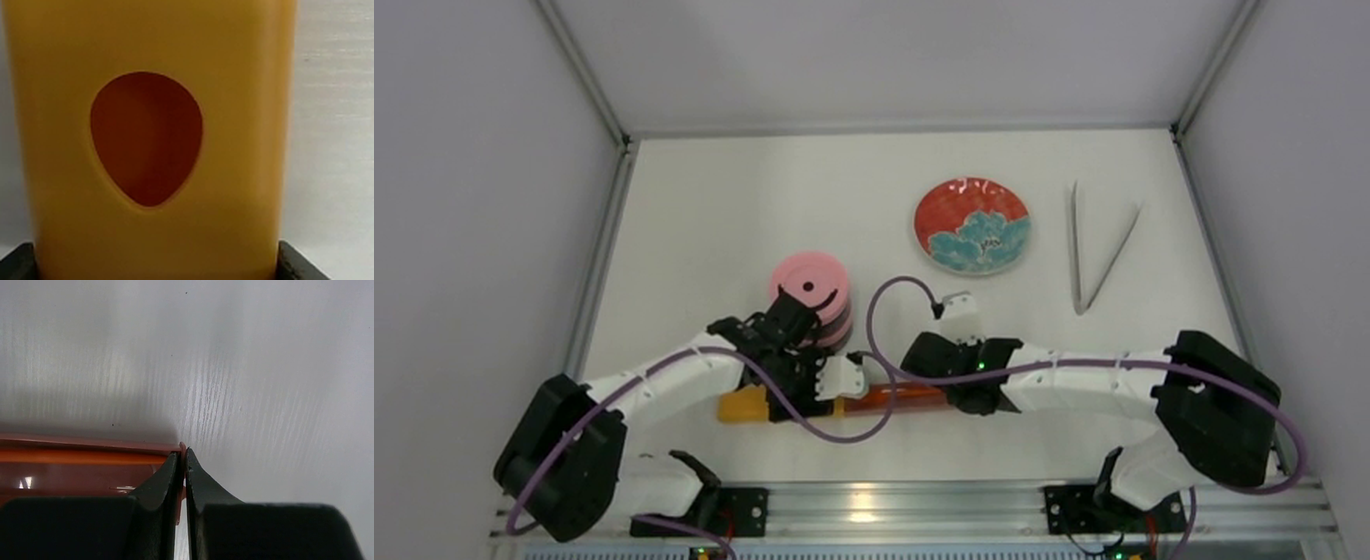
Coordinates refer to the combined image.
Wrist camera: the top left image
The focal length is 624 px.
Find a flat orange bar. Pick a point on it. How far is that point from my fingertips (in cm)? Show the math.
Where the fingertips would meet: pixel (153, 257), depth ≈ 14.9 cm
Flat orange bar: pixel (150, 113), depth ≈ 11.3 cm
Ahead = object depth - fingertip depth = 11.3 - 14.9 = -3.6 cm
Right of the fingertips ≈ -0.1 cm
Down from the fingertips ≈ -3.1 cm
Distance = √(ahead² + right² + down²) = √((-3.6)² + (-0.1)² + (-3.1)²) = 4.8 cm
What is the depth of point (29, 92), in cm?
11.2
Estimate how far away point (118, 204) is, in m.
0.118
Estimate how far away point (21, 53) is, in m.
0.109
